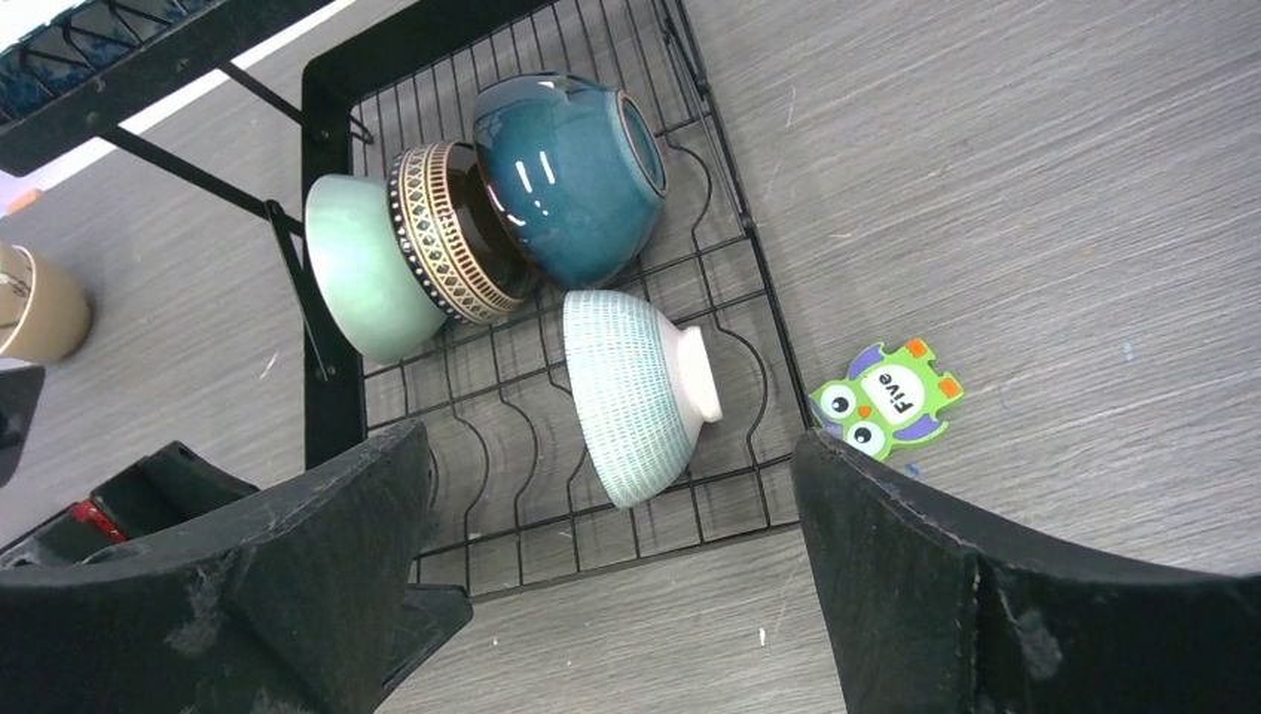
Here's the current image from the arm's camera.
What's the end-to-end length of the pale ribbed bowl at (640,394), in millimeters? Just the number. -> 94
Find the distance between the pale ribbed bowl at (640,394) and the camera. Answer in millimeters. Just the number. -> 276
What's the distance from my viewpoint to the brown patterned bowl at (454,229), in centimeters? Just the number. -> 33.5
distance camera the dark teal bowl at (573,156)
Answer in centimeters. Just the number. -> 30.9
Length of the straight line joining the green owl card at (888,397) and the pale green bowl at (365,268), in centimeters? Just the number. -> 28.4
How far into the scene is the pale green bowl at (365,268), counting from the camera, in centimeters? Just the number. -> 35.1
